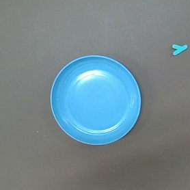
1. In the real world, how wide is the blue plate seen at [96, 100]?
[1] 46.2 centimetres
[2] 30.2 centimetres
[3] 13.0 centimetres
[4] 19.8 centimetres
[4] 19.8 centimetres
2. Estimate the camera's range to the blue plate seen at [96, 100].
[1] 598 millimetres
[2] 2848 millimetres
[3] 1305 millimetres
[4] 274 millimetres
[1] 598 millimetres
